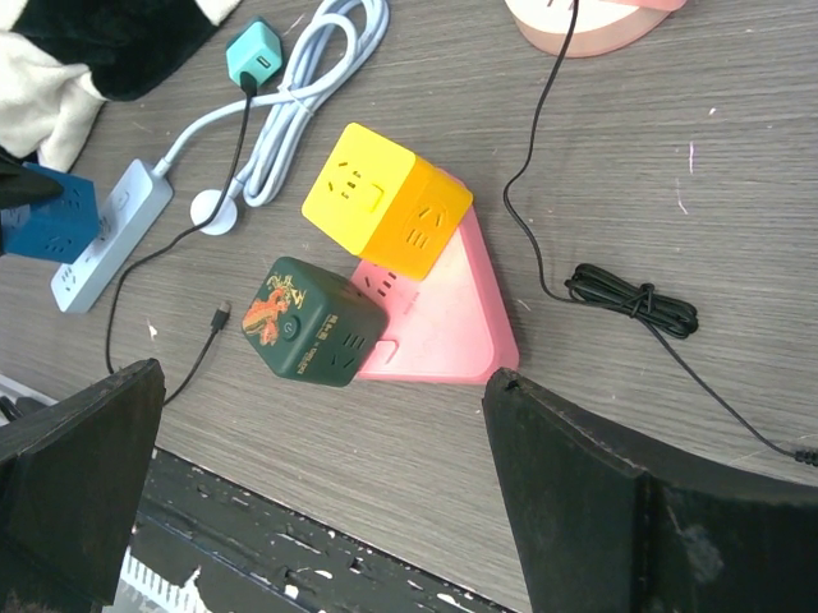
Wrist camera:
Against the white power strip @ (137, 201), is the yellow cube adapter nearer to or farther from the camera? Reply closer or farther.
closer
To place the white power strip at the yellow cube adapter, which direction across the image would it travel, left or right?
right
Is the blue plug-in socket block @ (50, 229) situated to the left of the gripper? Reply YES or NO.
YES
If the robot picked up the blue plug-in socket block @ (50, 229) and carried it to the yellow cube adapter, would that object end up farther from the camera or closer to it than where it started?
closer
